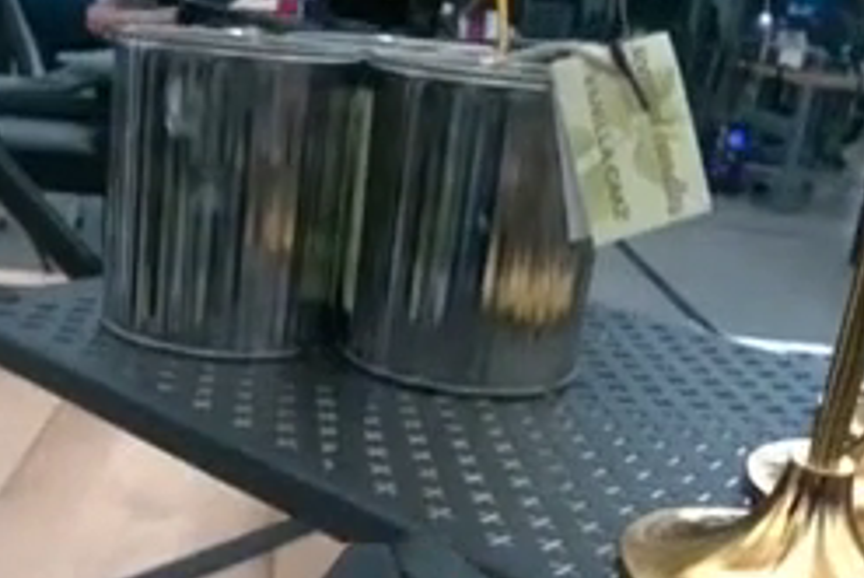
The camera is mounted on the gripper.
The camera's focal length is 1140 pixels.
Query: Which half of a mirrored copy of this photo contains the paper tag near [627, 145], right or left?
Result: left
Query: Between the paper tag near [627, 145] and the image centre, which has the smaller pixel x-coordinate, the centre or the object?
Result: the centre
